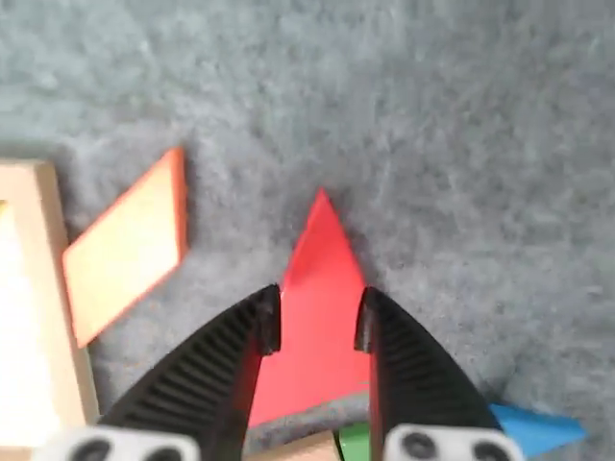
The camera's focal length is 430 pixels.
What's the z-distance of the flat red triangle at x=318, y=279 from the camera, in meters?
Close to 0.137 meters.
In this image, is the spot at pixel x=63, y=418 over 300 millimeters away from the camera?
Nope
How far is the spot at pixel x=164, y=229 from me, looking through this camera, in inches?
5.1 inches, roughly.
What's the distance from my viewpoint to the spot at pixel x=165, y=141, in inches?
5.0 inches or so.
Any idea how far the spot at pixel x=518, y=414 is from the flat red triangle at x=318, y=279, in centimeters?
About 8.3 centimeters.
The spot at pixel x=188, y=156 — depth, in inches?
About 5.1 inches.
